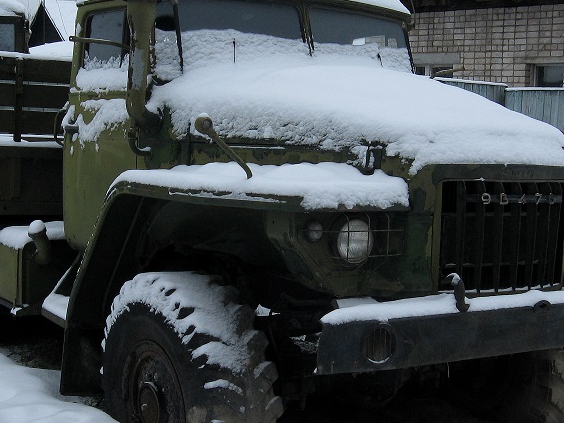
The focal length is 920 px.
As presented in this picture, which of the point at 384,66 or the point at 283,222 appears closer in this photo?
the point at 283,222

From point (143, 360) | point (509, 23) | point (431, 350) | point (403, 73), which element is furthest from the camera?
point (509, 23)

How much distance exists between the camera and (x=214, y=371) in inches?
149

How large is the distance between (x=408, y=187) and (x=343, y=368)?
2.52ft

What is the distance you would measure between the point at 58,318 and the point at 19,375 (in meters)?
0.74

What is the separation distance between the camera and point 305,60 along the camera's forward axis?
482cm

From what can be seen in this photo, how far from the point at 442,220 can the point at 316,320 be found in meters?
0.79

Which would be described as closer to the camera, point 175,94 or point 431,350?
point 431,350

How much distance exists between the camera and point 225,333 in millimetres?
3861

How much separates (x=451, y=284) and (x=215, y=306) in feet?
3.34

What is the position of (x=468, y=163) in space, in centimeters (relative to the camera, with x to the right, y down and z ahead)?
(75, -19, 371)

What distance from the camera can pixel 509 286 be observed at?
3.96 meters

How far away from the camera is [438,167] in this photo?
3.64m

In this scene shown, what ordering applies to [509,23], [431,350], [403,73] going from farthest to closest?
[509,23] → [403,73] → [431,350]

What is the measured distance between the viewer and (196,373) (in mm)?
3850

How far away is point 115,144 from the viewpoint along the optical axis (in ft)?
15.8

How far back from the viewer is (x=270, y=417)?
3815mm

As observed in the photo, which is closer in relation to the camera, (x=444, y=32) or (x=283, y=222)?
(x=283, y=222)

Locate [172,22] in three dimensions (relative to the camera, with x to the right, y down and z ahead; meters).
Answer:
(-0.57, -0.98, 4.71)

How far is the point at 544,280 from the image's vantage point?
4059 mm

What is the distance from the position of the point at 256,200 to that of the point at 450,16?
15702 millimetres

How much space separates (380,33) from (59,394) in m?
2.79

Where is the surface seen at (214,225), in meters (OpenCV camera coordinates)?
(-0.31, 0.06, 4.15)
